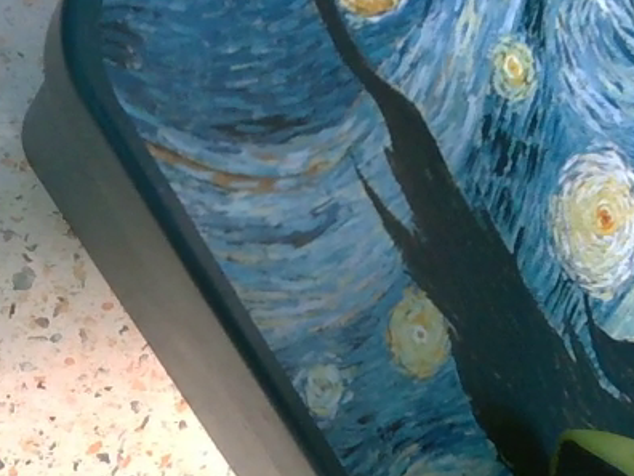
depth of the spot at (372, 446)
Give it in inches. 3.3 in
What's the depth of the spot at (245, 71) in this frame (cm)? 7.6 cm
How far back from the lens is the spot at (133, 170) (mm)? 70 mm
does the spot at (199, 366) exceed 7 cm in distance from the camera Yes
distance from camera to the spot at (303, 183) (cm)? 8.0 cm
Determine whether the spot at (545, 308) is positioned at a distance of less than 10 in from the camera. Yes
